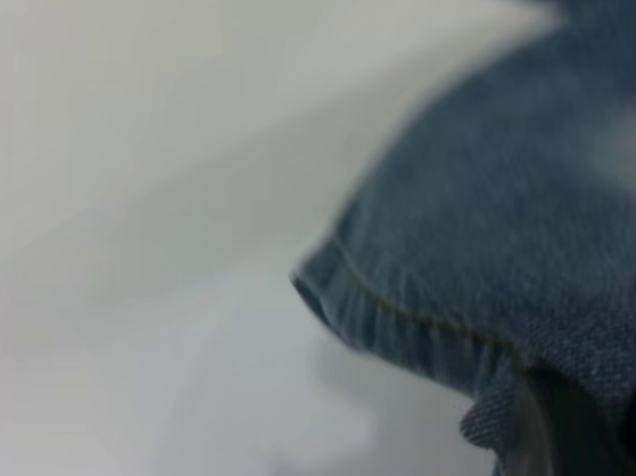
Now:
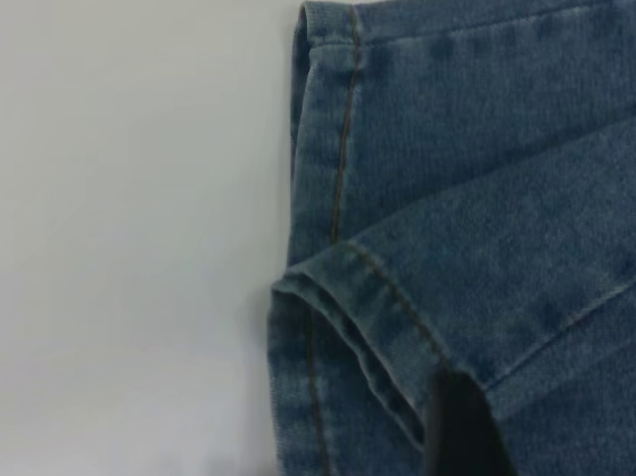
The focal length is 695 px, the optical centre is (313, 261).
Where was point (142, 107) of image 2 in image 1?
out of view
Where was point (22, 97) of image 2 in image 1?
out of view
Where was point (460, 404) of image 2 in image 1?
on the gripper
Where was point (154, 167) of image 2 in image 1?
out of view
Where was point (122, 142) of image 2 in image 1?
out of view
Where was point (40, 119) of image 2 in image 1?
out of view
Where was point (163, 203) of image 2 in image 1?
out of view
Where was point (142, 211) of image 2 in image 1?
out of view
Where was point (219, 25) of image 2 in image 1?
out of view
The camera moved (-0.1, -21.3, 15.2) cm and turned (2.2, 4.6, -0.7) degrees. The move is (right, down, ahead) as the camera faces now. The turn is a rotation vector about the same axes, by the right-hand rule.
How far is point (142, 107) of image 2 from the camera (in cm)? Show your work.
Match in image 1: out of view, so can't triangulate
Depth by eye ≈ 24.0 cm
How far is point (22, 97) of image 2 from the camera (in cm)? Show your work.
Match in image 1: out of view, so can't triangulate
Depth by eye ≈ 24.5 cm
